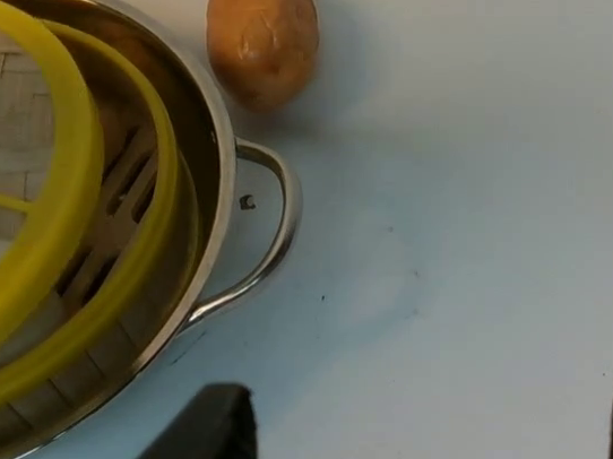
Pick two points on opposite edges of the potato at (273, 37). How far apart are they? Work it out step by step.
Actual size ≈ 5.9 cm
Endpoints: (207, 37), (318, 37)
Apparent size = 318 − 207 = 111 px
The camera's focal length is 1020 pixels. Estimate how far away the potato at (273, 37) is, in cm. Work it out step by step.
Distance from the camera = focal length × actual size ÷ apparent size = 1020 × 5.9 ÷ 111 = 54.2 cm
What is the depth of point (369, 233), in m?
0.540
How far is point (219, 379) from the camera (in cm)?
49.8
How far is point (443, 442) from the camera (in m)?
0.479
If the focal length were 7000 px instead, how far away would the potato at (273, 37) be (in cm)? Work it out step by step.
Distance from the camera = focal length × actual size ÷ apparent size = 7000 × 5.9 ÷ 111 = 372.1 cm
